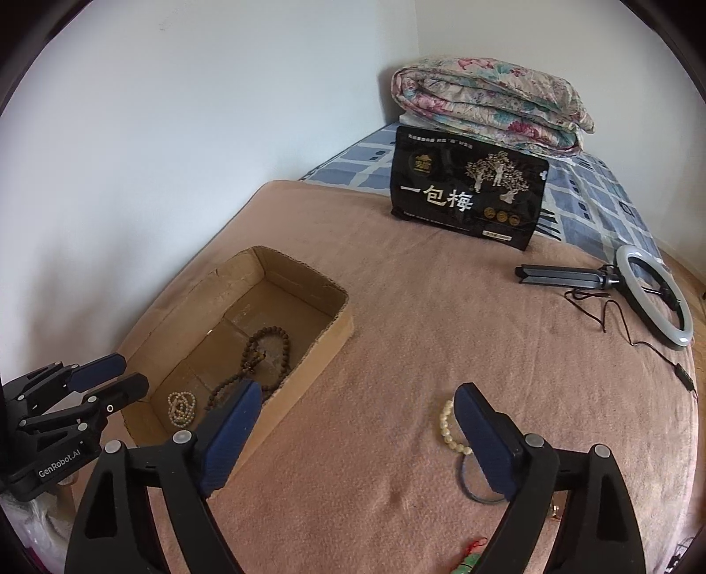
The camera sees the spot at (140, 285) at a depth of 14.2 inches.
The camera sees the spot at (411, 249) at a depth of 15.3 inches.
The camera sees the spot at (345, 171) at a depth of 24.2 inches.
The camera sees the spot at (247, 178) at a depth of 19.4 inches.
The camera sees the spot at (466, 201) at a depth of 14.3 inches.
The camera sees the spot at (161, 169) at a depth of 12.5 inches.
